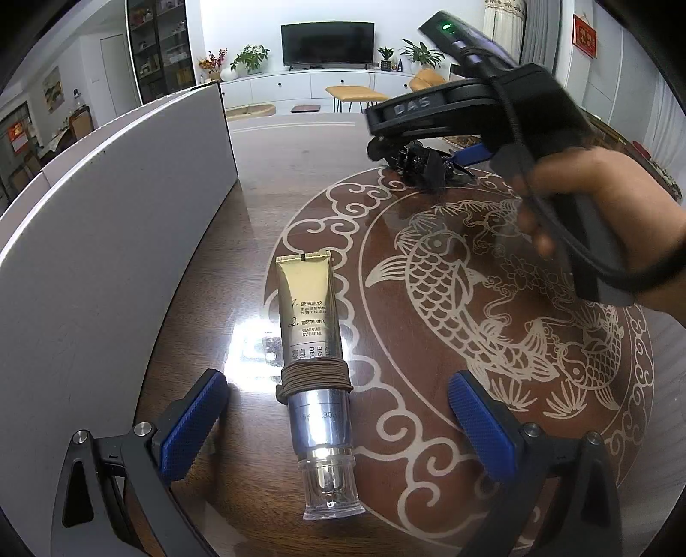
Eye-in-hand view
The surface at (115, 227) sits 0.09 m from the camera.
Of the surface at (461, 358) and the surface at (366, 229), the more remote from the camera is the surface at (366, 229).
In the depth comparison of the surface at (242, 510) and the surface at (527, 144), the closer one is the surface at (242, 510).
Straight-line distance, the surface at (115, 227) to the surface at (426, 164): 0.23 m.
